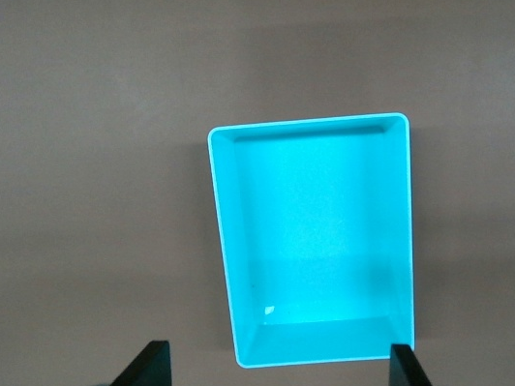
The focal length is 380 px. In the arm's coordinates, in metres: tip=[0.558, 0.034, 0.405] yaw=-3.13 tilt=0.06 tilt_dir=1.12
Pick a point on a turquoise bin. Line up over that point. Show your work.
Turquoise bin: pixel (313, 193)
Spot straight below the gripper: (305, 210)
Error right in the picture ~ 0.011 m
Error up in the picture ~ 0.025 m
Picture right, in the arm's axes = (cos(yaw), sin(yaw)) = (cos(-3.13), sin(-3.13)) = (-1.000, -0.012)
Picture up, in the arm's axes = (-sin(yaw), cos(yaw)) = (0.012, -1.000)
Move = error right * picture right + error up * picture up = 0.011 * (-1.000, -0.012) + 0.025 * (0.012, -1.000) = (-0.011, -0.025) m
Target = tip + move = (0.558, 0.034) + (-0.011, -0.025) = (0.547, 0.009) m
Distance to move = sqrt((-0.011)**2 + (-0.025)**2) = 0.027 m
Lined up already (within 0.02 m)? 0.027 >= 0.02, so no
